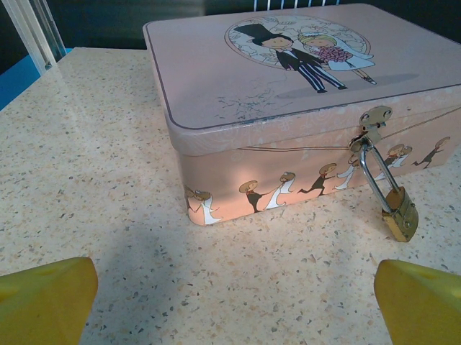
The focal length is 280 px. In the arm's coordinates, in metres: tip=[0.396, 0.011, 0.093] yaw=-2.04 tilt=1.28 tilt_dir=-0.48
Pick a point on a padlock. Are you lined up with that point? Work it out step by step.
Padlock: pixel (400, 214)
Going straight down, the gripper lands: below the picture
Offset right in the picture ~ 0.112 m
Offset up in the picture ~ 0.074 m
Picture right, in the arm's axes = (cos(yaw), sin(yaw)) = (cos(-2.04), sin(-2.04)) = (-0.452, -0.892)
Picture up, in the arm's axes = (-sin(yaw), cos(yaw)) = (0.892, -0.452)
Move = offset right * picture right + offset up * picture up = 0.112 * (-0.452, -0.892) + 0.074 * (0.892, -0.452) = (0.015, -0.133) m
Goal = tip + move = (0.396, 0.011) + (0.015, -0.133) = (0.411, -0.122) m
Distance to move = sqrt(0.015**2 + (-0.133)**2) = 0.134 m
Lined up (within 0.02 m)? 0.134 >= 0.02, so no
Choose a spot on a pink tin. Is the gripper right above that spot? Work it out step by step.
Pink tin: pixel (238, 93)
Going straight down, the gripper lands: below the picture
Offset right in the picture ~ 0.001 m
Offset up in the picture ~ 0.111 m
Picture right, in the arm's axes = (cos(yaw), sin(yaw)) = (cos(-2.04), sin(-2.04)) = (-0.452, -0.892)
Picture up, in the arm's axes = (-sin(yaw), cos(yaw)) = (0.892, -0.452)
Move = offset right * picture right + offset up * picture up = 0.001 * (-0.452, -0.892) + 0.111 * (0.892, -0.452) = (0.099, -0.051) m
Goal = tip + move = (0.396, 0.011) + (0.099, -0.051) = (0.495, -0.040) m
Distance to move = sqrt(0.099**2 + (-0.051)**2) = 0.111 m
Lined up (within 0.02 m)? 0.111 >= 0.02, so no
